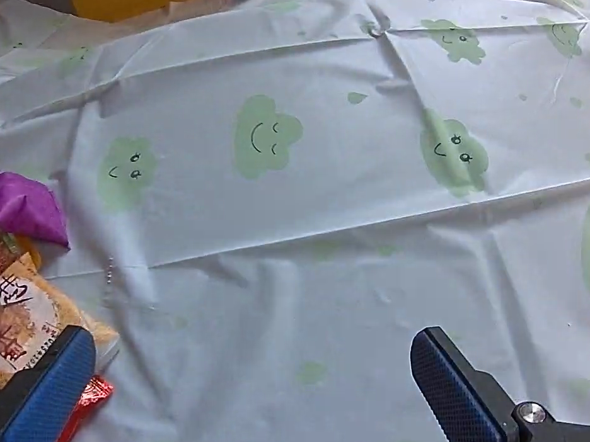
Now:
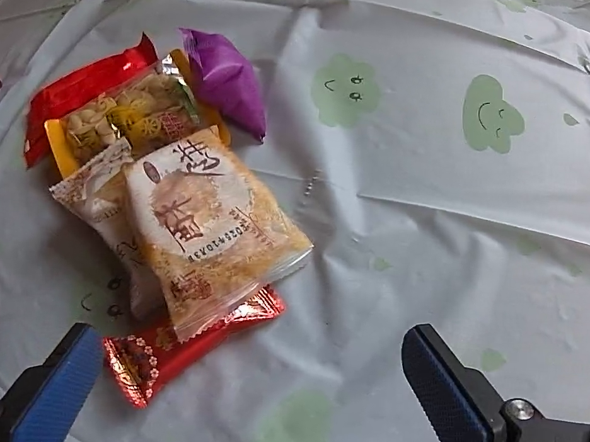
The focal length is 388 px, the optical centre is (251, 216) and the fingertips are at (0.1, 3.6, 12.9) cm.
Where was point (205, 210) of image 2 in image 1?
[24, 331]
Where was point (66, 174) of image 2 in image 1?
out of view
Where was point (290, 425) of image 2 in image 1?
out of view
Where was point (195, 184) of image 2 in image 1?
[13, 312]
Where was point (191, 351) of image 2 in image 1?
[57, 440]
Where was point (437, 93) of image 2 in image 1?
[208, 137]
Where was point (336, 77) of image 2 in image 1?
[117, 162]
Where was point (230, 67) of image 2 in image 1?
[16, 201]
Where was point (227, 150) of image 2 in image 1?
[33, 274]
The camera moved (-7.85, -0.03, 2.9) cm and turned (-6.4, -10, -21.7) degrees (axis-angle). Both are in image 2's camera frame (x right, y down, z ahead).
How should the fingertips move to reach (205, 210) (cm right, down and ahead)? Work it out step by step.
Match in image 1: (24, 331)
Lens distortion: too large to triangulate
Depth by eye ~ 16.6 cm
Right of the camera = (x - centre x) * depth / focal length = (205 - 251) * 16.6 / 388 = -2.0 cm
Down from the camera = (y - centre y) * depth / focal length = (210 - 216) * 16.6 / 388 = -0.3 cm
From the fingertips = (right, down, depth) - fingertips = (-2.0, -0.3, 16.6) - (0.1, 3.6, 12.9) = (-2.1, -3.9, 3.7) cm
Between the fingers? no
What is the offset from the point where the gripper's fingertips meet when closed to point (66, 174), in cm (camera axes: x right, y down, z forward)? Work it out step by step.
Match in image 1: out of view, so can't triangulate
Depth by eye ~ 21.1 cm
Right of the camera ~ -11.0 cm
Down from the camera ~ -2.5 cm
From the fingertips = (right, down, depth) - fingertips = (-11.0, -2.5, 21.1) - (0.1, 3.6, 12.9) = (-11.1, -6.1, 8.2) cm
Between the fingers? no
